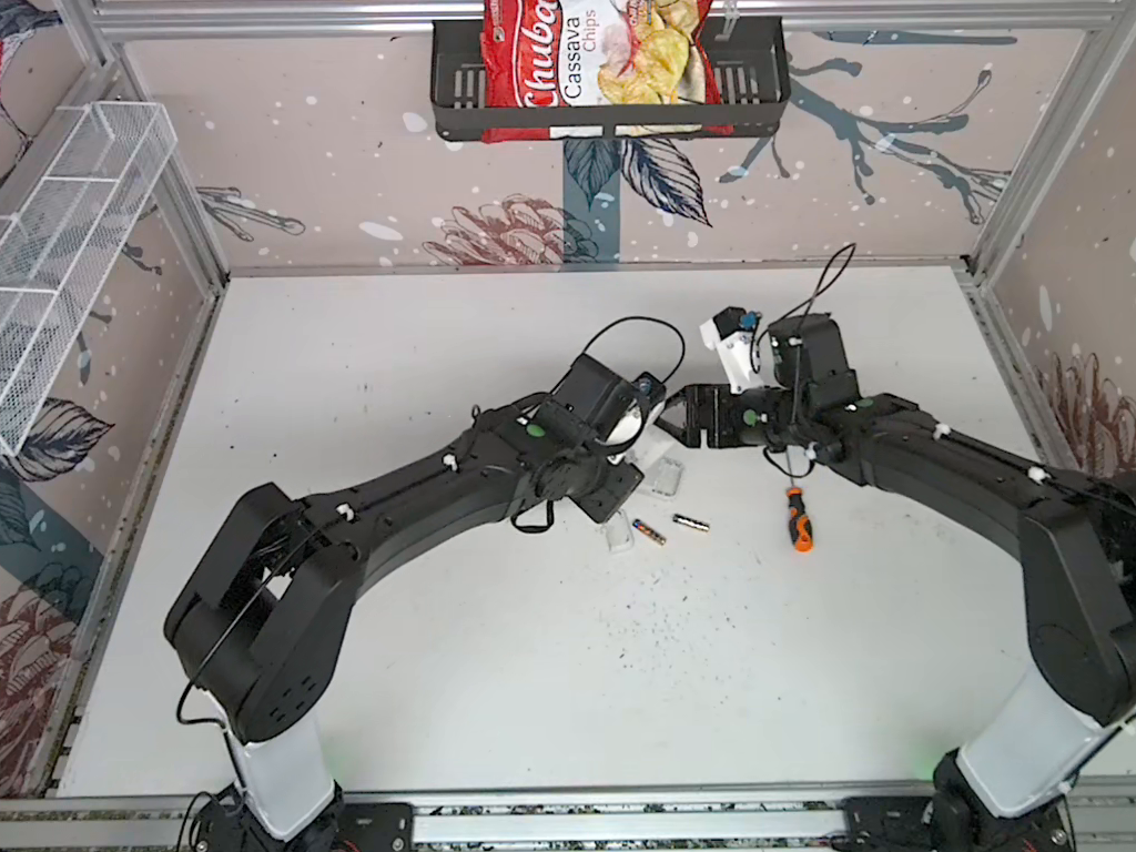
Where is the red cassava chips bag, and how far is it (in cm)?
(549, 39), 88.5 cm
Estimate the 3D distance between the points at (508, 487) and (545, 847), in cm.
39.8
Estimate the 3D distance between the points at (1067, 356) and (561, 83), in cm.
76.8
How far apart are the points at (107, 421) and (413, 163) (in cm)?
51.4
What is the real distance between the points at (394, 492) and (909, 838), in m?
0.597
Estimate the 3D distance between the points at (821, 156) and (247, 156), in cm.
80.8
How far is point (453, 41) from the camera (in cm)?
94.0
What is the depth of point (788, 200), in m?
1.200
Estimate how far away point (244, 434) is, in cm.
106.4
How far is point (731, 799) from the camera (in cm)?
77.9
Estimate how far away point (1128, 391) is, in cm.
97.5
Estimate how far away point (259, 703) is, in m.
0.458
